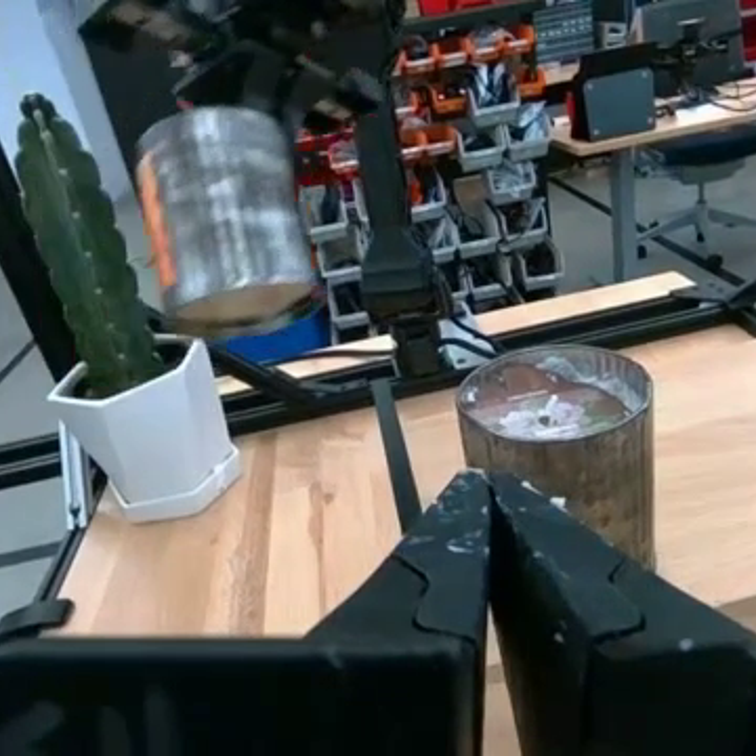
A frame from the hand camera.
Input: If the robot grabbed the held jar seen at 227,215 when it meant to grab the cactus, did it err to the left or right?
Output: right
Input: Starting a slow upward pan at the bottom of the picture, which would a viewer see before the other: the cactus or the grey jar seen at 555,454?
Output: the grey jar
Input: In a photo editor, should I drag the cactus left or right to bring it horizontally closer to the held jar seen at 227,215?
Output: right
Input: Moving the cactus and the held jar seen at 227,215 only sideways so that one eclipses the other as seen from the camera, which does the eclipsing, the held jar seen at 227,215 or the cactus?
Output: the held jar
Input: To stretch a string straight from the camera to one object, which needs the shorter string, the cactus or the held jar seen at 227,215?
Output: the held jar
